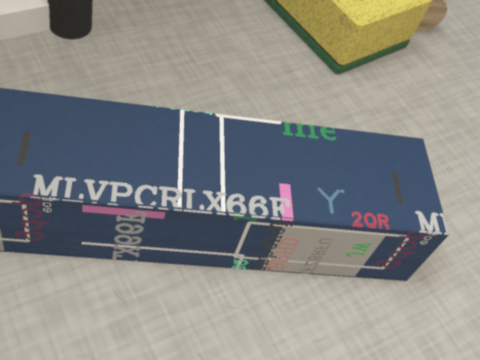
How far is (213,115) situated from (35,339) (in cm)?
10.2

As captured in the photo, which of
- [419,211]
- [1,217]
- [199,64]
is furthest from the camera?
[199,64]

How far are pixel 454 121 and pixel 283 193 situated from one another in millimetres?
143

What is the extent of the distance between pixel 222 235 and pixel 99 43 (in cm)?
13.2

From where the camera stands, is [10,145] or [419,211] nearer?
[10,145]

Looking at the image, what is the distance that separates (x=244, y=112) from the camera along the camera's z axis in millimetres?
296

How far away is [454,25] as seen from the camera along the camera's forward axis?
37.5cm

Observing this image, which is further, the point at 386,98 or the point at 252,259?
the point at 386,98

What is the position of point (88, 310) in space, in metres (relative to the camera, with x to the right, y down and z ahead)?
(-0.054, 0.047, 0.222)

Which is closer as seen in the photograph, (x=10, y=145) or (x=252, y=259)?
(x=10, y=145)

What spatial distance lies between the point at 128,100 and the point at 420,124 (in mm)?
146

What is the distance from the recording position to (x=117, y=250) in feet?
0.755

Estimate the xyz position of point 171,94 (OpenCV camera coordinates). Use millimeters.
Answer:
(-32, -40, 293)

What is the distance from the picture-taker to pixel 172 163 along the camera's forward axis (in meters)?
0.220

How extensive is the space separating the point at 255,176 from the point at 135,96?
0.091m

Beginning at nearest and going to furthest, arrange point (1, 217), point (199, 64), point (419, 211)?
point (1, 217) → point (419, 211) → point (199, 64)

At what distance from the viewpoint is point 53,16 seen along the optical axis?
291mm

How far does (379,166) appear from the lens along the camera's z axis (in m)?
0.240

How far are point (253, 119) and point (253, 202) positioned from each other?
3.9cm

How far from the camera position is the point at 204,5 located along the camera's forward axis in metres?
0.336

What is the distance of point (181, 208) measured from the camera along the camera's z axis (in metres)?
0.210

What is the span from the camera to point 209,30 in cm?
32.5

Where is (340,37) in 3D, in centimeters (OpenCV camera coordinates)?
(5.0, -7.1, 31.1)
